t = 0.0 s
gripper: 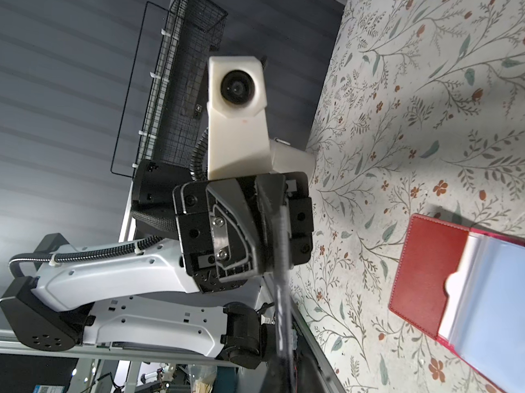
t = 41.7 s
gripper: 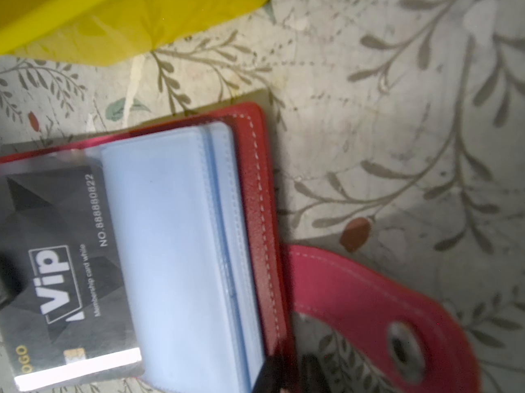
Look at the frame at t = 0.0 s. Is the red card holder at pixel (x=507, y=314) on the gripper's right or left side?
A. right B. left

A

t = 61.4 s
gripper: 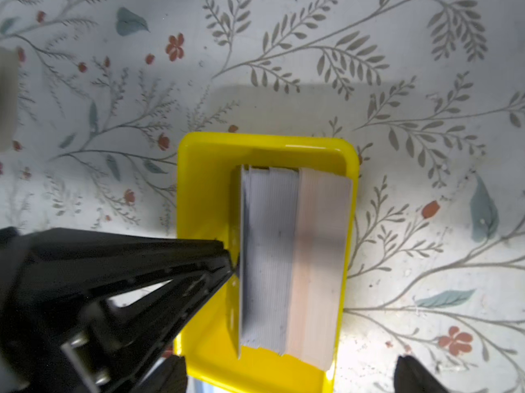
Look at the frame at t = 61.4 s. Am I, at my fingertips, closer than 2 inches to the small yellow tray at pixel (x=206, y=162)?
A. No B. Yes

A

